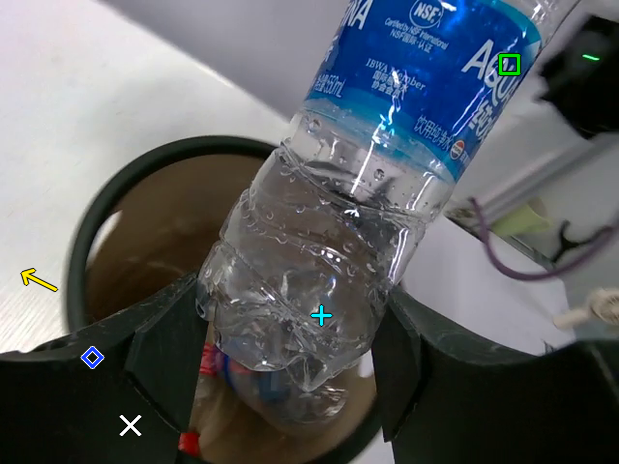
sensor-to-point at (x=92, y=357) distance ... 3 in
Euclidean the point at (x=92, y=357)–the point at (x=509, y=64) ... 5 in
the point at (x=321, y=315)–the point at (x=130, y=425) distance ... 2 in
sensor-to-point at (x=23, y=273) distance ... 15 in
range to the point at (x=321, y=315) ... 5 in
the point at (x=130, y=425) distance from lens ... 3 in
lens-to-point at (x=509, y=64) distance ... 4 in
